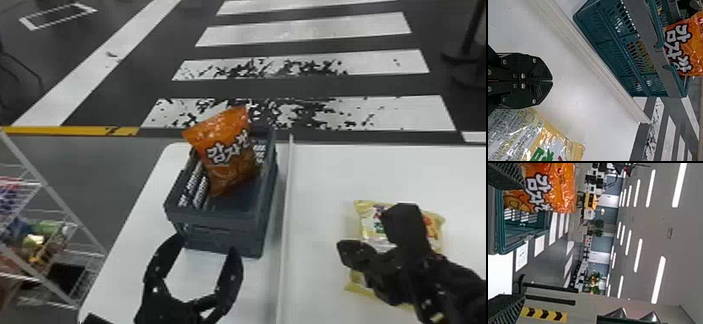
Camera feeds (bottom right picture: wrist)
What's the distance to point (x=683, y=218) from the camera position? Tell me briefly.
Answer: Point (x=683, y=218) is at a depth of 357.9 centimetres.
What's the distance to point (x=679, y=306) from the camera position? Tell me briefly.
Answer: Point (x=679, y=306) is at a depth of 320.1 centimetres.
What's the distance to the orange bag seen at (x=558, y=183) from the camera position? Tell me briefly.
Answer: The orange bag seen at (x=558, y=183) is at a depth of 44.6 centimetres.
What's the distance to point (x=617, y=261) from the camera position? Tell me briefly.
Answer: Point (x=617, y=261) is at a depth of 1063.7 centimetres.
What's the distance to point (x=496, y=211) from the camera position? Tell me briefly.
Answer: Point (x=496, y=211) is at a depth of 27.0 centimetres.
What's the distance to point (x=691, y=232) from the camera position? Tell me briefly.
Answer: Point (x=691, y=232) is at a depth of 322.3 centimetres.
